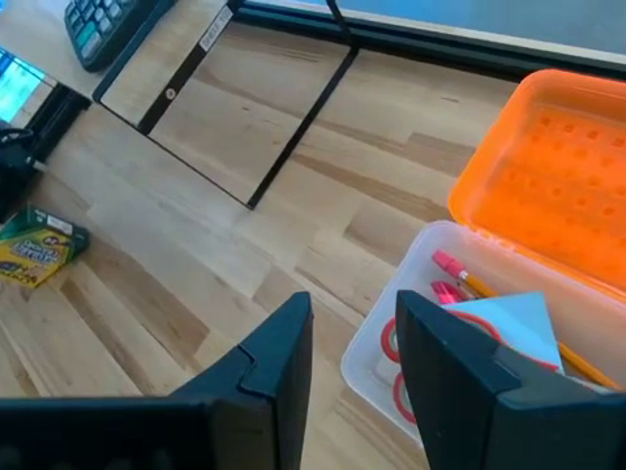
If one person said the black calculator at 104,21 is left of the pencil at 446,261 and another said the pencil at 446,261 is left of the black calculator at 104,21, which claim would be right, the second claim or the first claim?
The first claim.

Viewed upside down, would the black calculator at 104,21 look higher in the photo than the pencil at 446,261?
No.

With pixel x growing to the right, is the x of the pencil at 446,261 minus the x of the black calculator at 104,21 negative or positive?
Positive.

